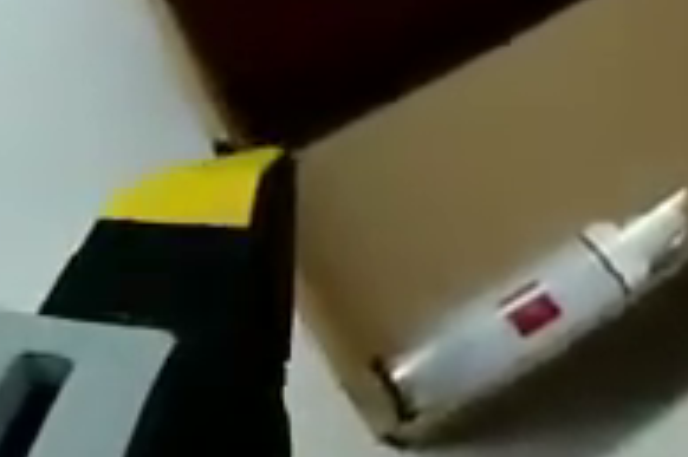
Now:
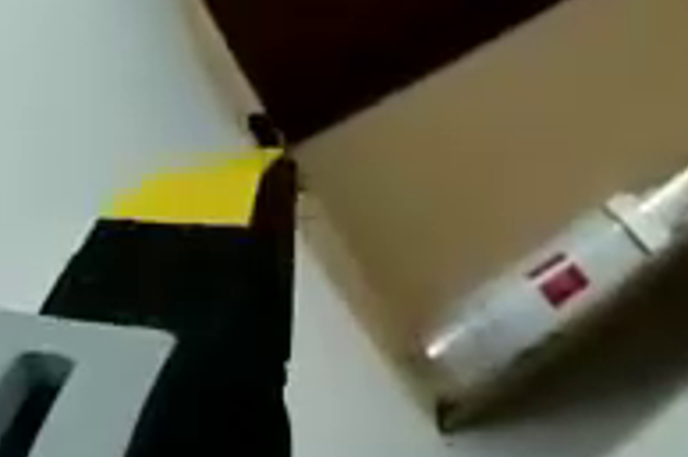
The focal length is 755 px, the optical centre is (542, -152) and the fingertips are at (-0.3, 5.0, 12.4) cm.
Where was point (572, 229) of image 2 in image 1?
[546, 258]
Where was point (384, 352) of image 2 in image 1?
[340, 379]
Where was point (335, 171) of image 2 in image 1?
[315, 188]
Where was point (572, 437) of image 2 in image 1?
out of view
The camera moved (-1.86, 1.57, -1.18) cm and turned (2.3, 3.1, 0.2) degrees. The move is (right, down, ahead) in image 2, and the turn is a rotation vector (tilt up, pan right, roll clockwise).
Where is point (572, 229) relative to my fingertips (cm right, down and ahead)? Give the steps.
Same point in image 1: (546, 258)
Lens distortion: too large to triangulate
Depth ~ 22.5 cm
Right of the camera ~ 1.0 cm
Down from the camera ~ 12.5 cm
Offset = (right, down, depth) - fingertips = (1.0, 12.5, 22.5) - (-0.3, 5.0, 12.4) = (1.3, 7.5, 10.1) cm
Between the fingers? no
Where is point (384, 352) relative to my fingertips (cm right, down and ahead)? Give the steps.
Same point in image 1: (340, 379)
Lens distortion: too large to triangulate
Depth ~ 20.0 cm
Right of the camera ~ -5.1 cm
Down from the camera ~ 16.3 cm
Offset = (right, down, depth) - fingertips = (-5.1, 16.3, 20.0) - (-0.3, 5.0, 12.4) = (-4.8, 11.3, 7.6) cm
Between the fingers? no
